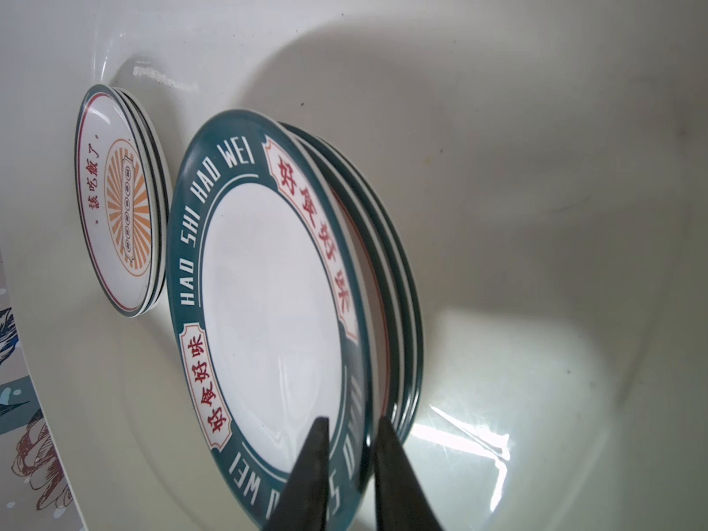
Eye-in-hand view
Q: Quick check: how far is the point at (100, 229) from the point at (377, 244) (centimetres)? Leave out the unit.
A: 34.4
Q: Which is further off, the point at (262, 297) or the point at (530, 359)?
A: point at (262, 297)
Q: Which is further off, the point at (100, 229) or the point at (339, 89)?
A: point at (100, 229)
